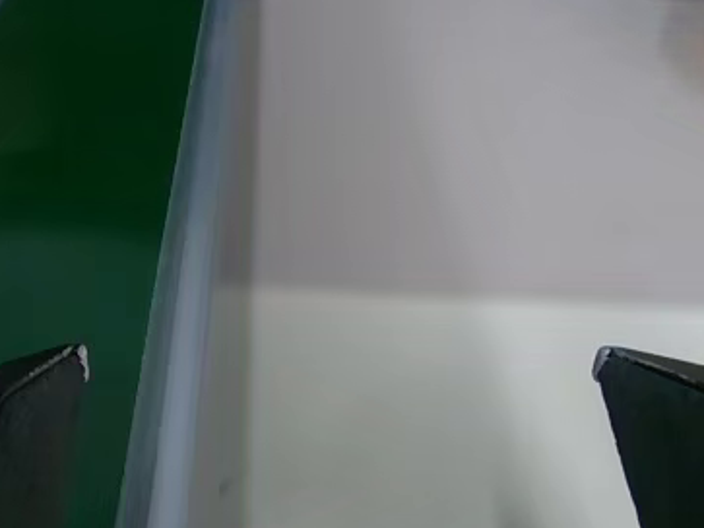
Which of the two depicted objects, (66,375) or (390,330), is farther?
(390,330)

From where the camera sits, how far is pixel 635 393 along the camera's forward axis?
0.331ft

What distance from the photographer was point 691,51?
0.389 m

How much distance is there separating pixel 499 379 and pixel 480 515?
0.156 ft

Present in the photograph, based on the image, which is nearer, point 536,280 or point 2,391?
point 2,391

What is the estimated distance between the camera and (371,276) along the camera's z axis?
0.861ft

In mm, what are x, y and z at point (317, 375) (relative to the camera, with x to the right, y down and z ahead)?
(-11, 34, 228)

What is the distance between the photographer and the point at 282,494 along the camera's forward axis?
196 mm

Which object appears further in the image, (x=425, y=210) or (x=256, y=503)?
(x=425, y=210)

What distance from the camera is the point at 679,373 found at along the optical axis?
9.2 centimetres

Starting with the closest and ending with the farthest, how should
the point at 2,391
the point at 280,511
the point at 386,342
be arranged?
the point at 2,391 → the point at 280,511 → the point at 386,342

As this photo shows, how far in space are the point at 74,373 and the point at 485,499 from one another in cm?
13.3

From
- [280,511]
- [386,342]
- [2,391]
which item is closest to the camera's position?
[2,391]

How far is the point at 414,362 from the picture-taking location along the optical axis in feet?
0.767

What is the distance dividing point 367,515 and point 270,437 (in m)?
0.036

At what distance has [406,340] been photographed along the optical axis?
0.241 meters

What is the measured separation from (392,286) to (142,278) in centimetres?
11.7

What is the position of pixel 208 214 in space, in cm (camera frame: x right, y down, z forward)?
(-3.7, -1.2, 19.5)

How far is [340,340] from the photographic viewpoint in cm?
23.9

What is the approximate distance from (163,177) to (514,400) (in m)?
0.118

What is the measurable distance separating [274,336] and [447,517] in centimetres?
7.9

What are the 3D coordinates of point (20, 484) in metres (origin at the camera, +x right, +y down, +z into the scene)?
(-0.034, 0.022, 0.073)

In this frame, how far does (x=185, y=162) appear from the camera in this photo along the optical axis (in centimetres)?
19.4
